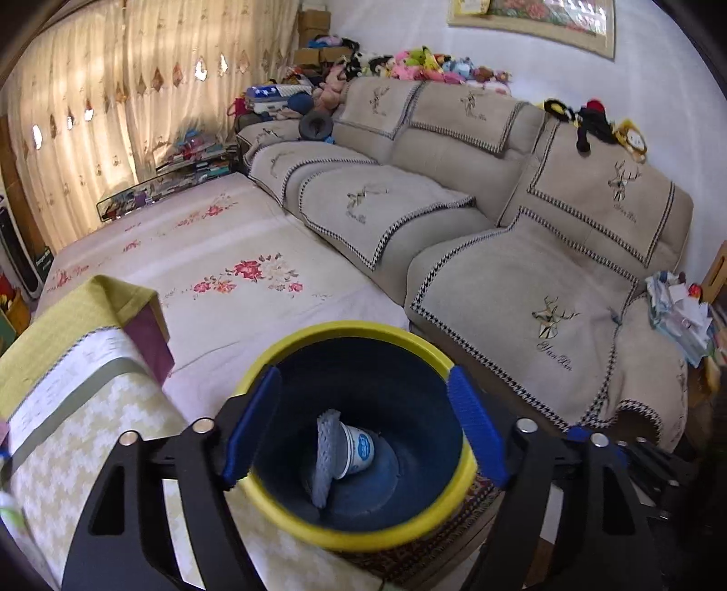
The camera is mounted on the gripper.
- Tell me how far it is between point (x=450, y=141) and point (x=549, y=354).
A. 1.480 metres
B. 2.082 metres
C. 0.748 metres
D. 1.052 metres
- D. 1.052 metres
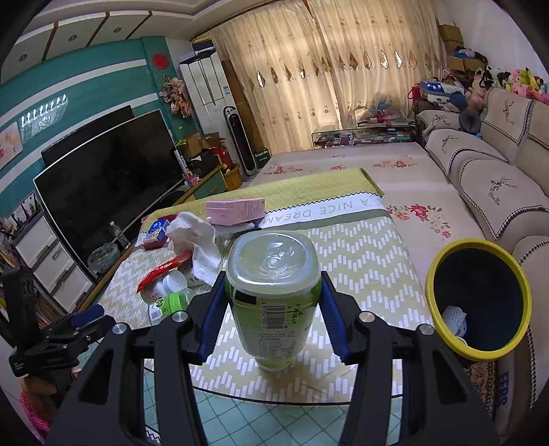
- Tell me how far it is between point (x=280, y=115) and point (x=219, y=136).
A. 1.568 metres
B. 0.476 metres
C. 2.846 metres
D. 0.864 metres
- D. 0.864 metres
